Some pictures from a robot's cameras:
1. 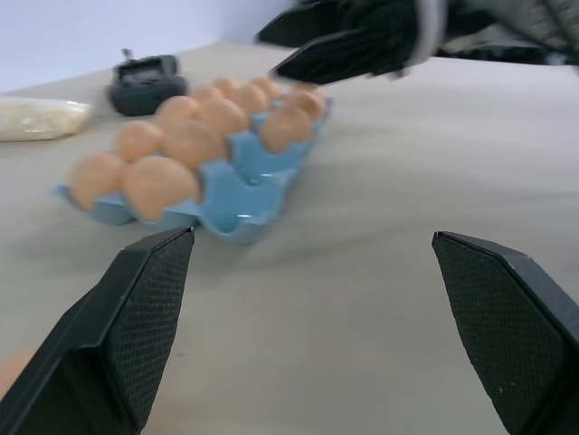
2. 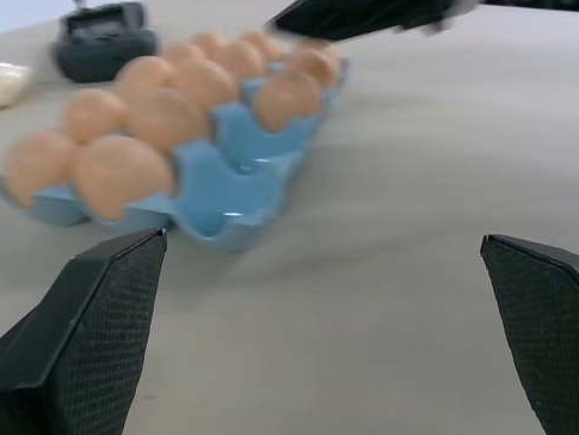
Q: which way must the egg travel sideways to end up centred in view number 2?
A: right
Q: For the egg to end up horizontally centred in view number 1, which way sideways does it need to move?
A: right
